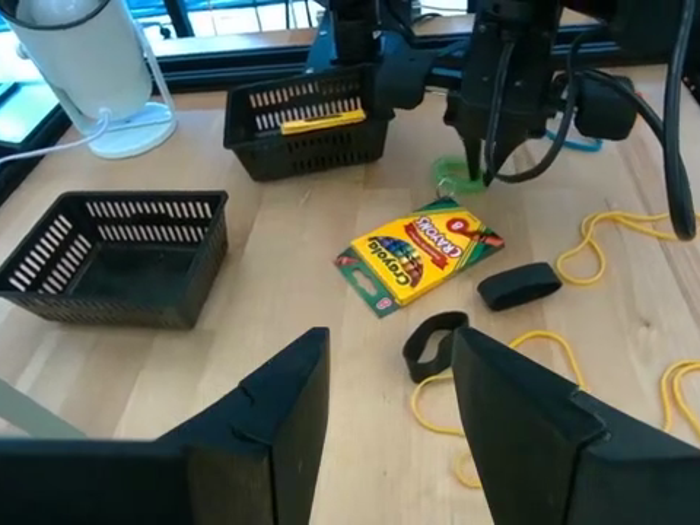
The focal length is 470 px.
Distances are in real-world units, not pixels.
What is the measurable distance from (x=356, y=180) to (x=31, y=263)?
0.929 feet

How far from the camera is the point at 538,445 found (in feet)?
0.222

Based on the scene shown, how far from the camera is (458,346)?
10.2cm

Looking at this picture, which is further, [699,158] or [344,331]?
[699,158]

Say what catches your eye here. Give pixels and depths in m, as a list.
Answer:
- small black clip (516, 285): 0.326 m
- crayon box (419, 255): 0.364 m

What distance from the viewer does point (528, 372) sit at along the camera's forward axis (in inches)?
3.19

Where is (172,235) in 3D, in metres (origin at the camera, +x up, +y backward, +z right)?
(0.023, -0.406, -0.153)

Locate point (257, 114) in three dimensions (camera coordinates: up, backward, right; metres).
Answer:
(0.160, -0.511, -0.100)

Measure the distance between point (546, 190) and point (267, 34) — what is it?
18.90 inches

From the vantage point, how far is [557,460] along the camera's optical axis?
0.063 meters

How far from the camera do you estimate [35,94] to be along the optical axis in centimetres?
277.8

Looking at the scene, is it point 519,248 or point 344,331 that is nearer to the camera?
point 344,331

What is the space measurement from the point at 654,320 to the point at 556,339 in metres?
0.068

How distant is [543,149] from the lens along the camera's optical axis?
0.453 meters

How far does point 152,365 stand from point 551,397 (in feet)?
1.059

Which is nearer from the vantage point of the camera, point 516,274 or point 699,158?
point 516,274

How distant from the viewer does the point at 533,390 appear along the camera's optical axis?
0.074 m

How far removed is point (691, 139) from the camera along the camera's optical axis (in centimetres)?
44.0
